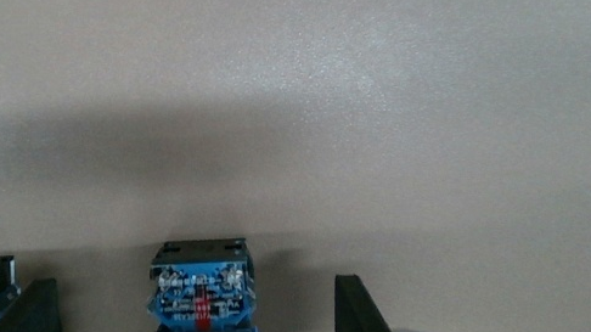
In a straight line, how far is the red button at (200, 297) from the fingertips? ~0.2 in
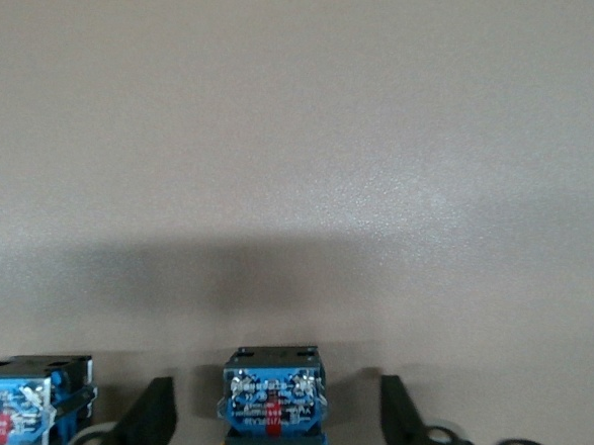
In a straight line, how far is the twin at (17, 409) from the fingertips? ~3.7 in
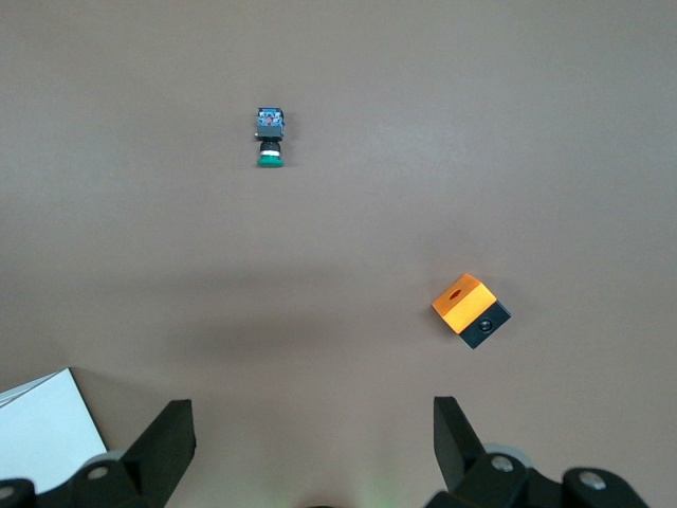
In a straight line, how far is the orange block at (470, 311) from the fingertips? ~17.2 in
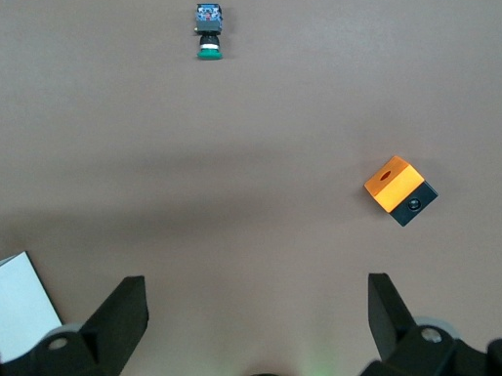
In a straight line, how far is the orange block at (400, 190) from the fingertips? ~16.8 in
